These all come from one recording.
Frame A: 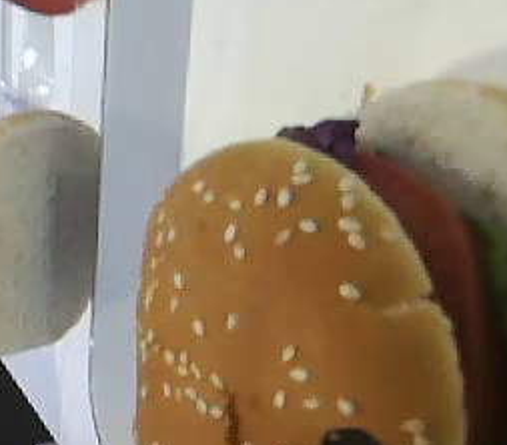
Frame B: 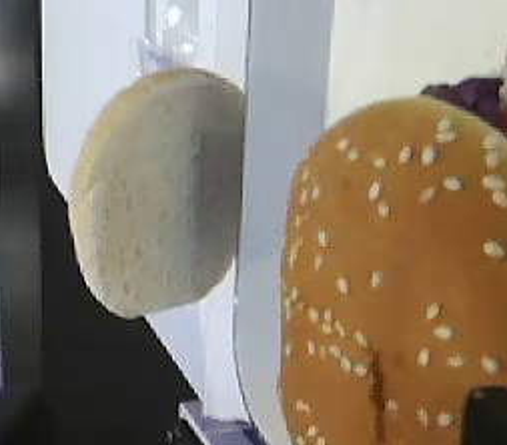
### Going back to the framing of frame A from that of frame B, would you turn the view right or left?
Right.

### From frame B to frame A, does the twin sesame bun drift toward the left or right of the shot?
Left.

